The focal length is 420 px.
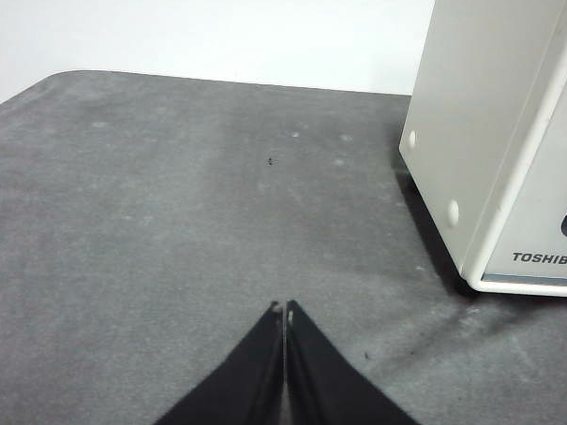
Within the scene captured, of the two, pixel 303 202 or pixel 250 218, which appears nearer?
pixel 250 218

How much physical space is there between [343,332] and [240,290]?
74 millimetres

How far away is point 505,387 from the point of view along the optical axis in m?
0.24

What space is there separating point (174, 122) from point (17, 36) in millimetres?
322

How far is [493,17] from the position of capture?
249 mm

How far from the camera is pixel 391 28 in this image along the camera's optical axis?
62.7cm

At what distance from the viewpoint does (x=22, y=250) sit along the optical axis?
30.7cm

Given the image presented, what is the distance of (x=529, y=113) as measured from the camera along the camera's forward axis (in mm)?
212

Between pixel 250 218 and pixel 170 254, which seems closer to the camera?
pixel 170 254

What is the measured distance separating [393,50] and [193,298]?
0.52 meters

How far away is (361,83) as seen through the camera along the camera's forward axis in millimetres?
674

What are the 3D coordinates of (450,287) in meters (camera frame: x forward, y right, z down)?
(0.307, 0.120, 0.054)

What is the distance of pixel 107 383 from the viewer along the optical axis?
225mm

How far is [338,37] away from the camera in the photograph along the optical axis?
634mm

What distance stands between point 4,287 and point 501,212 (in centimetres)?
30.8

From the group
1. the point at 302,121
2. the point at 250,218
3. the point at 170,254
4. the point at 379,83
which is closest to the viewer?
the point at 170,254

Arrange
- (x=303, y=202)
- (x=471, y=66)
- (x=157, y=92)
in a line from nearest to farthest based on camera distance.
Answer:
(x=471, y=66) → (x=303, y=202) → (x=157, y=92)

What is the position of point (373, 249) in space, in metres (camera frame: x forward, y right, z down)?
(0.339, 0.072, 0.030)

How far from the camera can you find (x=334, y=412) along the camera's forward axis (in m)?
0.07

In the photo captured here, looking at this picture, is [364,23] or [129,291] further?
[364,23]

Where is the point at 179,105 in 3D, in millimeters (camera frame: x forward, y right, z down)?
(573, -140, -144)

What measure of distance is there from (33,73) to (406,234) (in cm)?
62.6

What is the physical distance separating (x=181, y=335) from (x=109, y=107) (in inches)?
15.56
